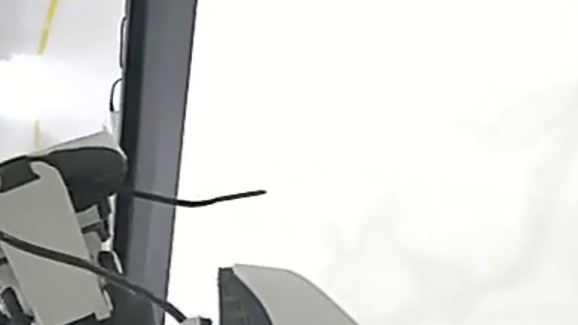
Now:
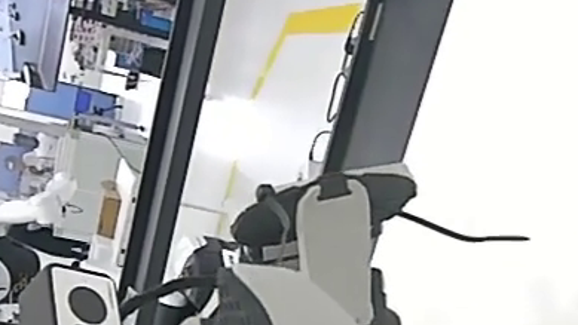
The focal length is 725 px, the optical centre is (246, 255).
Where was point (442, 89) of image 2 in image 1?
[214, 28]
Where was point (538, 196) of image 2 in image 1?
[320, 131]
